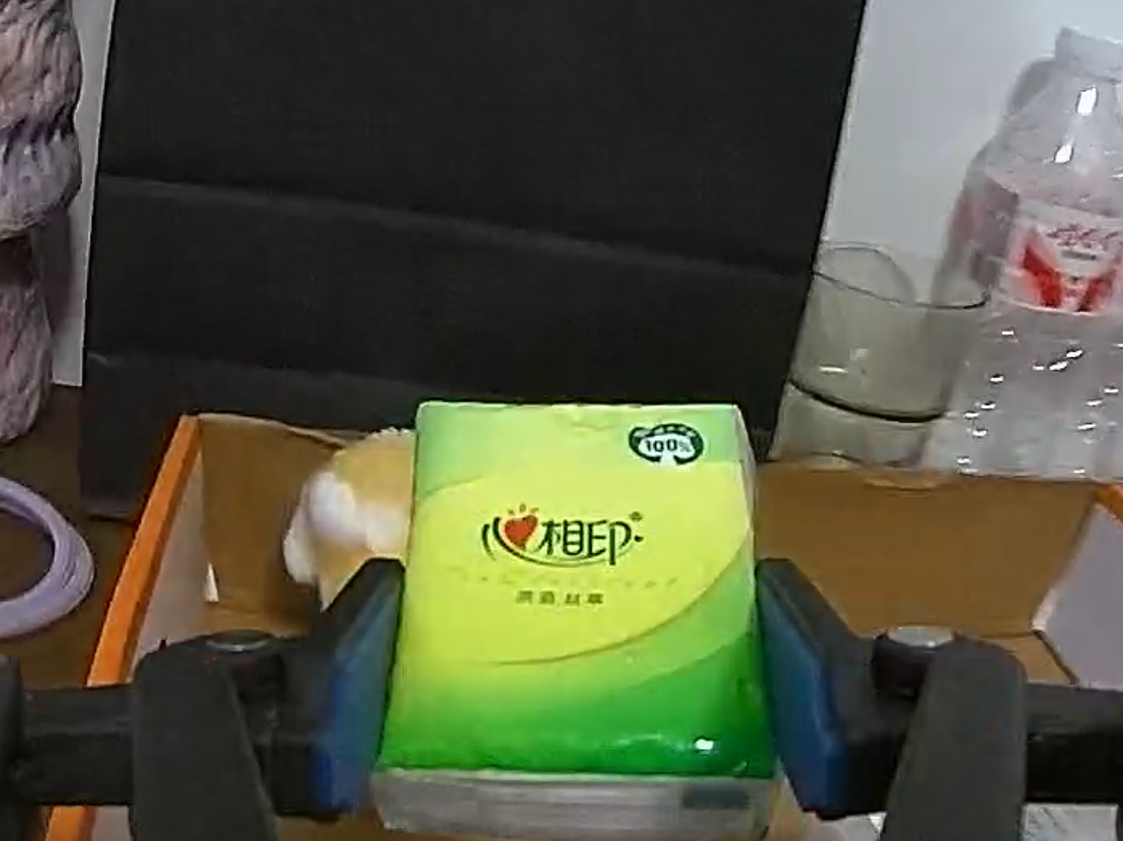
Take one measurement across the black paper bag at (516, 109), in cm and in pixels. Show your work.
Real size ≈ 24.9 cm
Opposite edges: (111, 47), (831, 158)
Apparent size = √((831 - 111)² + (158 - 47)²) = 729 px
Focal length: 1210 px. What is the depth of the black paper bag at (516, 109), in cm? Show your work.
Depth = focal length × real size / apparent size = 1210 × 24.9 / 729 = 41.3 cm
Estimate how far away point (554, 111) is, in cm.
40.5
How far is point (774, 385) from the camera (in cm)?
43.8
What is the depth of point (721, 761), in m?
0.131
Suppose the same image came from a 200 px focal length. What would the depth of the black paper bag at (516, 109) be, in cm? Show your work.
Depth = focal length × real size / apparent size = 200 × 24.9 / 729 = 6.8 cm
